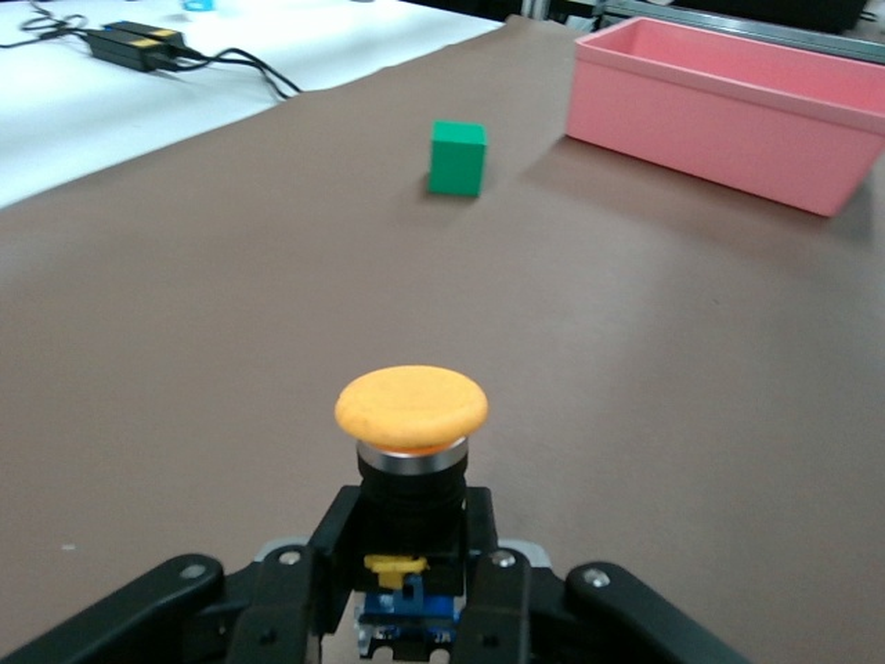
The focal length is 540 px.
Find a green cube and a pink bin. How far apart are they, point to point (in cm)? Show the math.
Green cube: pixel (459, 144), depth ≈ 46.2 cm
Pink bin: pixel (779, 123), depth ≈ 50.7 cm
Difference across the image ≈ 30.8 cm
Depth difference = 50.7 - 46.2 = 4.5 cm
Straight-line distance = sqrt(difference across the image^2 + depth difference^2) = sqrt(30.8^2 + 4.5^2) = 31.1 cm
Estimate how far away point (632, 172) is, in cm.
57.8
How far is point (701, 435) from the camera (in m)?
0.303
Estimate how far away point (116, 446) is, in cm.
26.1
